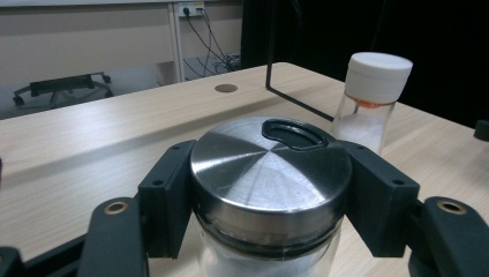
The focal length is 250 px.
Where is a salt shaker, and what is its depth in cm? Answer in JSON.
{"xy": [380, 70], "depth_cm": 24.6}
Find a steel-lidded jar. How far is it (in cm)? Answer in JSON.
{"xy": [270, 164], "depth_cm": 7.6}
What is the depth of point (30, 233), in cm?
24.9
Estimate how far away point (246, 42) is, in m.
1.552
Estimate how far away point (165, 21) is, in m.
1.493
